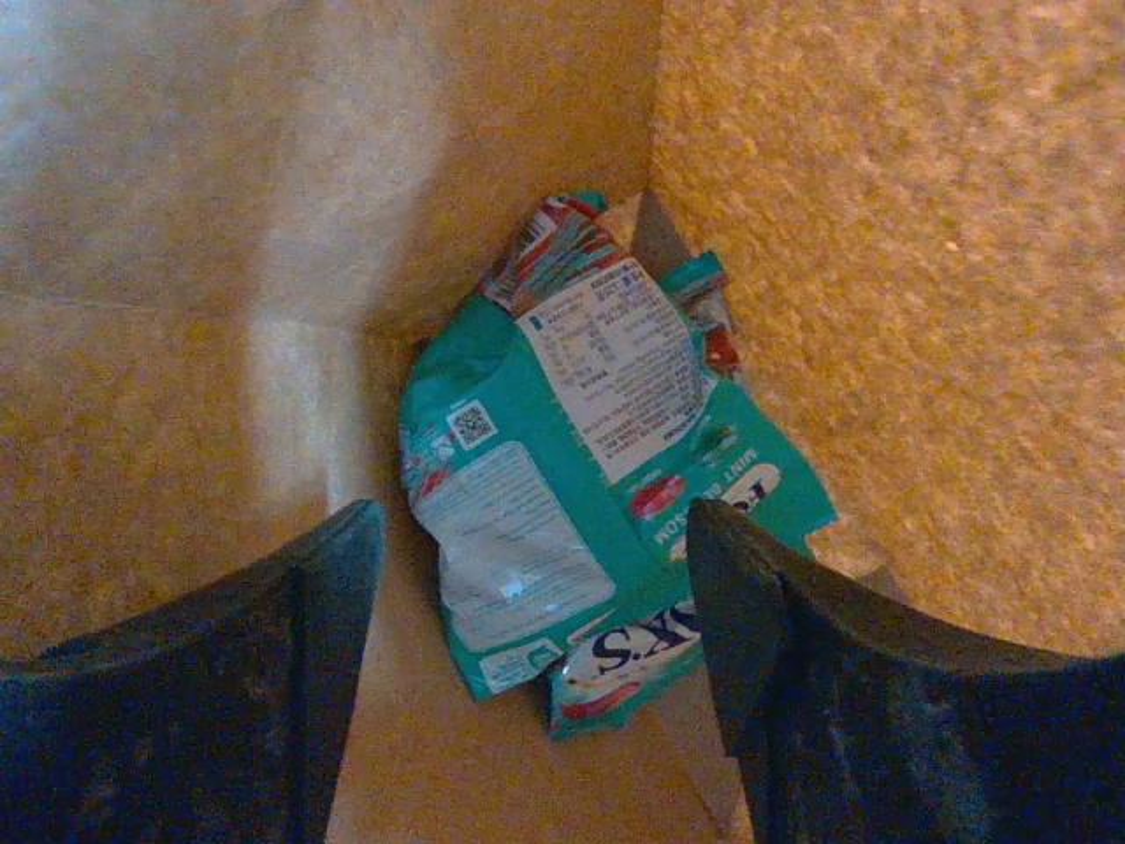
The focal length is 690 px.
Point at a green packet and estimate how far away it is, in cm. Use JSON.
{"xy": [565, 429], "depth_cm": 23.3}
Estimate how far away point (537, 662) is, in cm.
24.7
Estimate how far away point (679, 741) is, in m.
0.30
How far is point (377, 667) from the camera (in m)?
0.22
